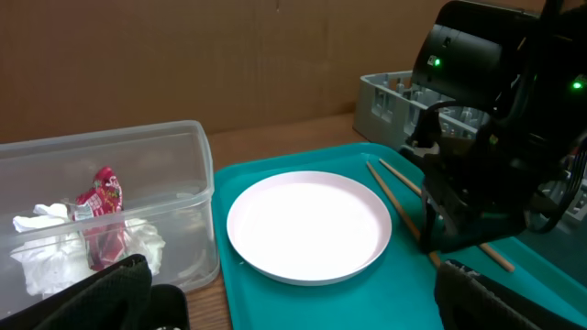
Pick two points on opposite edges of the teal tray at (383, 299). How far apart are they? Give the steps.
Actual span ≈ 21.4 cm
Edge pixels: (221, 259), (410, 234)
Span in pixels = √((410 − 221)² + (259 − 234)²) = 191 px
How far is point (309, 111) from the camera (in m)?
0.661
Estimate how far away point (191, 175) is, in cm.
41.5
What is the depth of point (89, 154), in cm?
35.6
